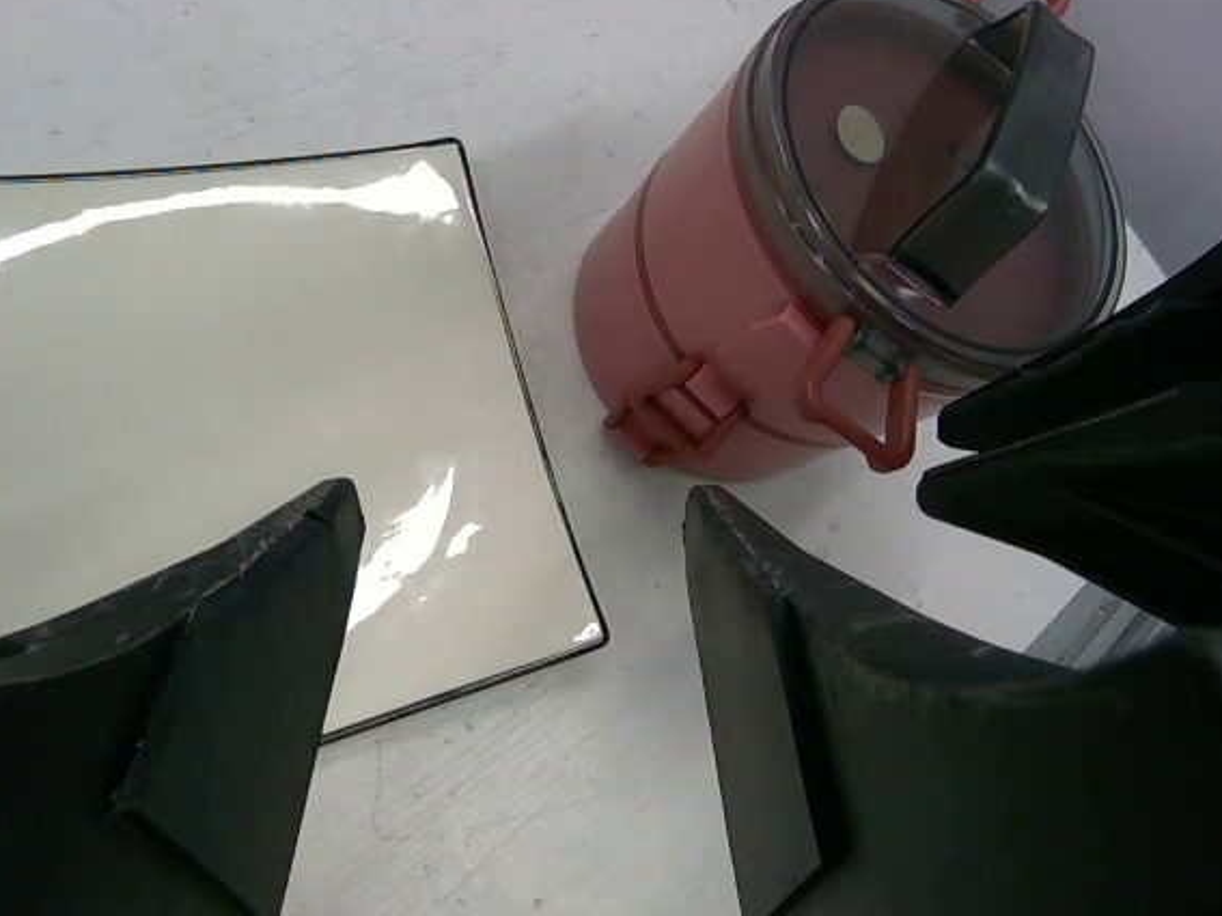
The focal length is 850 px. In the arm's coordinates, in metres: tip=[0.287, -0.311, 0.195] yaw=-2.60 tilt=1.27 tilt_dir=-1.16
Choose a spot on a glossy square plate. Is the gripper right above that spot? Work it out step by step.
Glossy square plate: pixel (126, 361)
Going straight down, the gripper lands at: (354, 614)
Error right in the picture ≈ -0.090 m
Error up in the picture ≈ 0.086 m
Picture right, in the arm's axes = (cos(yaw), sin(yaw)) = (cos(-2.60), sin(-2.60)) = (-0.857, -0.516)
Picture up, in the arm's axes = (-sin(yaw), cos(yaw)) = (0.516, -0.857)
Move = error right * picture right + error up * picture up = -0.090 * (-0.857, -0.516) + 0.086 * (0.516, -0.857) = (0.122, -0.027) m
Goal = tip + move = (0.287, -0.311) + (0.122, -0.027) = (0.409, -0.338) m
Distance to move = sqrt(0.122^2 + (-0.027)^2) = 0.125 m
Lined up (within 0.02 m)? 0.125 >= 0.02, so no
